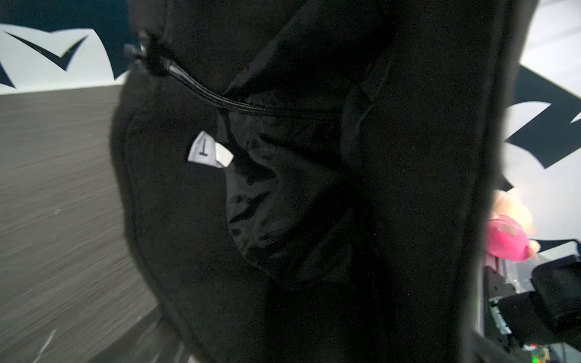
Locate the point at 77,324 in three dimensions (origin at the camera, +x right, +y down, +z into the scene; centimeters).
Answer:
(-19.1, 12.3, 17.9)

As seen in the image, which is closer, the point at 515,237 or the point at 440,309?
the point at 440,309

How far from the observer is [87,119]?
317mm

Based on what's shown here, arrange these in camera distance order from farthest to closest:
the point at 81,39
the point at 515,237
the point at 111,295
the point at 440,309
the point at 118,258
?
1. the point at 515,237
2. the point at 81,39
3. the point at 118,258
4. the point at 111,295
5. the point at 440,309

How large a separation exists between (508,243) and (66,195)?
28.98 inches

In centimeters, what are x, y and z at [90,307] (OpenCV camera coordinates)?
(-18.9, 11.4, 18.8)

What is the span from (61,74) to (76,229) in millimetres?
296

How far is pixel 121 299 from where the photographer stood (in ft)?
0.652

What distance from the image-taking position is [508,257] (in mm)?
423

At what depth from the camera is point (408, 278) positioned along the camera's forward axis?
0.263ft

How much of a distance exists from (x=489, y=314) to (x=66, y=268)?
0.564m

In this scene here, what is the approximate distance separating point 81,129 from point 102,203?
13.9cm

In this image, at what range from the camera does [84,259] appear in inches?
8.16

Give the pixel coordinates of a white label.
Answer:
(207, 151)

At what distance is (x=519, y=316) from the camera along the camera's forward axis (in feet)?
0.940

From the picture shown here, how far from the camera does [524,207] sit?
485mm

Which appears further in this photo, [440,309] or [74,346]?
[74,346]

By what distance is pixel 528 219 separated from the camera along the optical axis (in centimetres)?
47.9
